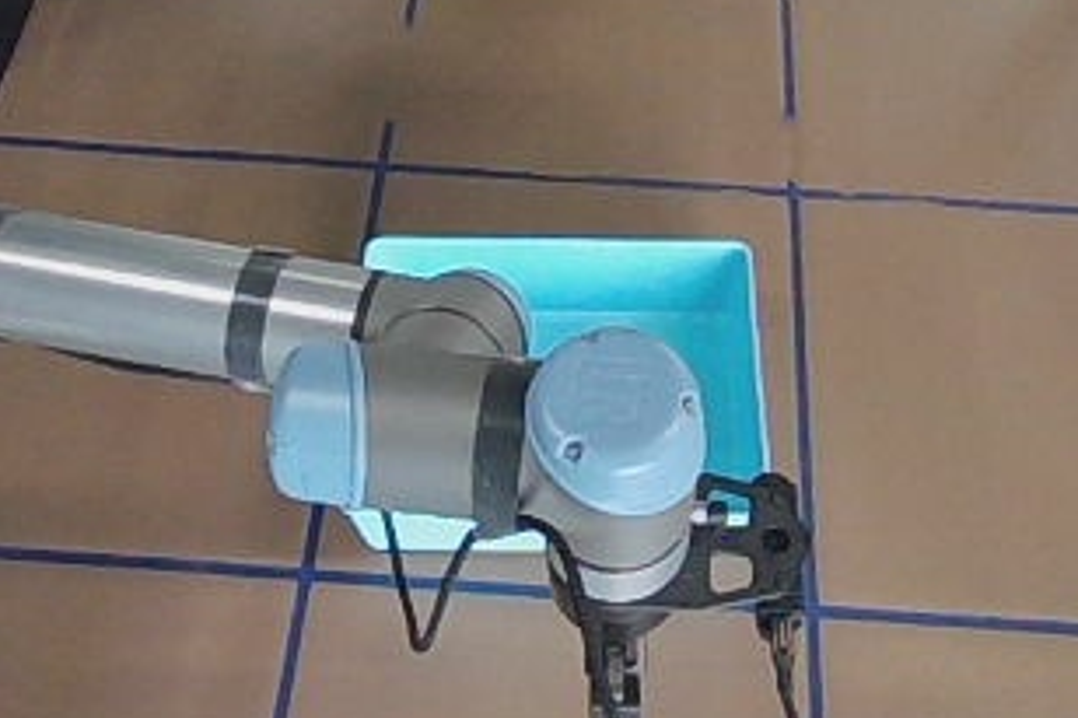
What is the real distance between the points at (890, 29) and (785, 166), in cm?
21.8
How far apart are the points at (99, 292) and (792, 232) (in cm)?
69.4
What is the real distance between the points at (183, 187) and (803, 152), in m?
0.601
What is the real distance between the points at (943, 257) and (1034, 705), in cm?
40.1
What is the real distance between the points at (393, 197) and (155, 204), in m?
0.227
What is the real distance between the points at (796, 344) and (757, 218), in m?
0.137
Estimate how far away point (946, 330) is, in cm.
115.3
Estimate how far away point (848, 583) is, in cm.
101.9
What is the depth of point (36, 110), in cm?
129.6
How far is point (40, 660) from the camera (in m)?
0.987
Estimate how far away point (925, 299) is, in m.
1.173
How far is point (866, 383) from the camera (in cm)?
112.1
